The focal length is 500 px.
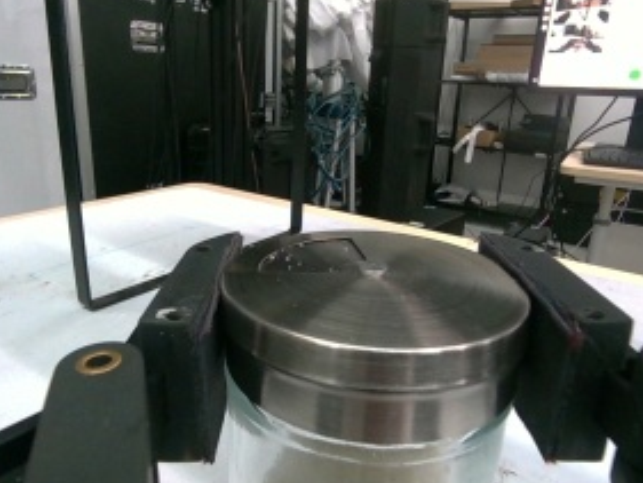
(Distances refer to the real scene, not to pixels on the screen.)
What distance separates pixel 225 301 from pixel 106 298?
238 millimetres

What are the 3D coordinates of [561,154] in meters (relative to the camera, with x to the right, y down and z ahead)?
(1.282, -0.465, 2.670)

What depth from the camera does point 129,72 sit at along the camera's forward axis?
1822 millimetres

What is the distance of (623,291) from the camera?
0.343 m

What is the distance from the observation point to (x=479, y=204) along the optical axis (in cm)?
300.0

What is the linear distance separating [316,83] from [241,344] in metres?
2.588

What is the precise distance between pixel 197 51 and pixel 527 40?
1.782 m

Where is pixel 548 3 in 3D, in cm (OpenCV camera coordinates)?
(60.5, -63.7, 133.3)

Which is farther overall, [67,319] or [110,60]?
[110,60]

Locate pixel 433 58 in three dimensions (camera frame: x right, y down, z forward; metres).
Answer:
(0.522, -0.856, 2.330)

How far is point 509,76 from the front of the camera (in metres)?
2.679

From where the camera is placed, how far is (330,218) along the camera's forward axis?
19.72 inches

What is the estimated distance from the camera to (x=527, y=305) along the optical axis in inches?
3.15

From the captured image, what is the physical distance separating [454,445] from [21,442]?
5.9cm

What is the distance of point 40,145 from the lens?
1671 mm

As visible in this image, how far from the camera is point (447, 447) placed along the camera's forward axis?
0.234ft

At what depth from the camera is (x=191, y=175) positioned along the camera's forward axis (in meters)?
2.012

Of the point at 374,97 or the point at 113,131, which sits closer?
the point at 113,131

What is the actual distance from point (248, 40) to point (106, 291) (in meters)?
2.158

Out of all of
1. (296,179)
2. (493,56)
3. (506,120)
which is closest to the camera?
(296,179)

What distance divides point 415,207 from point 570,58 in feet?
4.188

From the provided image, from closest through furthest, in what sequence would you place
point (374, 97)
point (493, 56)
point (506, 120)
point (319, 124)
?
point (319, 124)
point (374, 97)
point (493, 56)
point (506, 120)
